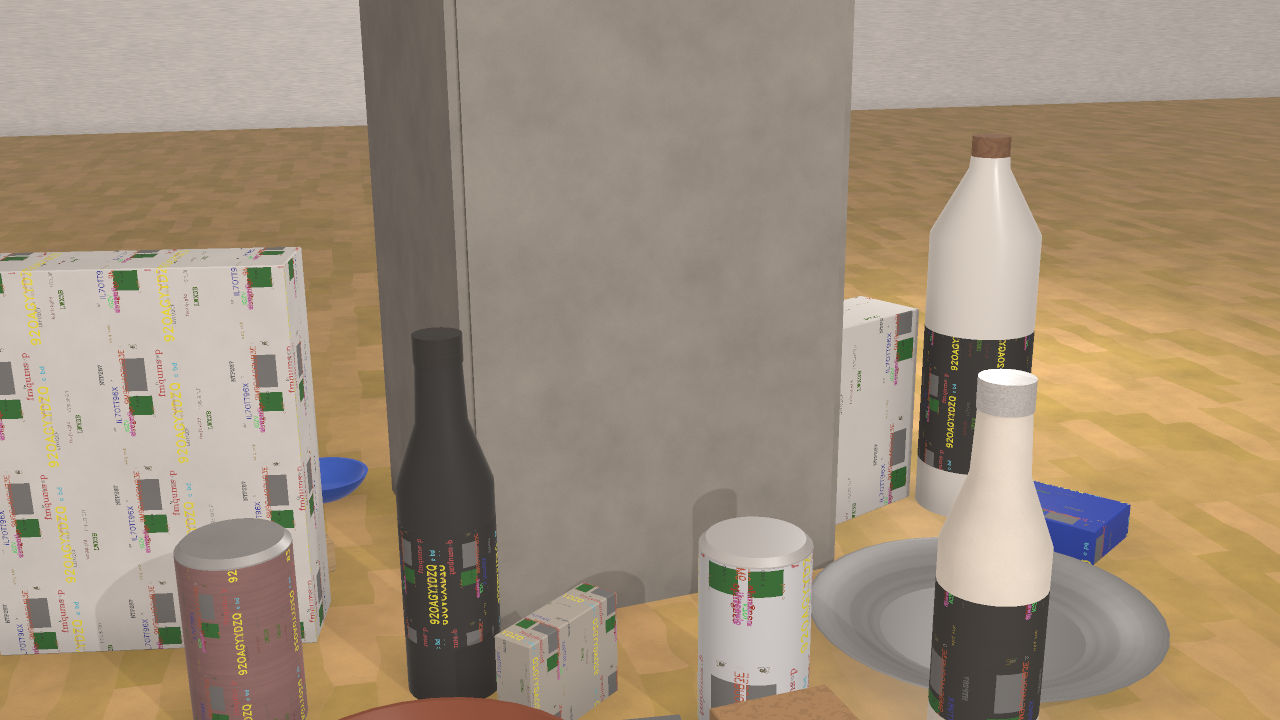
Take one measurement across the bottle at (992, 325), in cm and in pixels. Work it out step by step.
Real size ≈ 8.5 cm
Edge pixels: (925, 322), (1034, 328)
Size in the image = √((1034 − 925)² + (328 − 322)²) = 109 px
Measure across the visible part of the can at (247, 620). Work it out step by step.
Real size ≈ 6.5 cm
Edge pixels: (182, 627), (299, 616)
Size in the image = √((299 − 182)² + (627 − 616)²) = 118 px
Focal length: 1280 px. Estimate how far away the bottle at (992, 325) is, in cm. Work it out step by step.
Depth = focal length × real size ÷ size in the image = 1280 × 8.5 ÷ 109 = 99.8 cm
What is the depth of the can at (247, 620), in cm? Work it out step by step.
Depth = focal length × real size ÷ size in the image = 1280 × 6.5 ÷ 118 = 70.5 cm
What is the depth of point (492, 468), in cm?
84.9
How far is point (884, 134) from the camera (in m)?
3.786
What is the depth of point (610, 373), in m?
0.863
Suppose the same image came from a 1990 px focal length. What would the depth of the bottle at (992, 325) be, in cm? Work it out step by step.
Depth = focal length × real size ÷ size in the image = 1990 × 8.5 ÷ 109 = 155.2 cm
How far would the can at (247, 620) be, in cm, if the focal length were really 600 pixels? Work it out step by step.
Depth = focal length × real size ÷ size in the image = 600 × 6.5 ÷ 118 = 33.1 cm
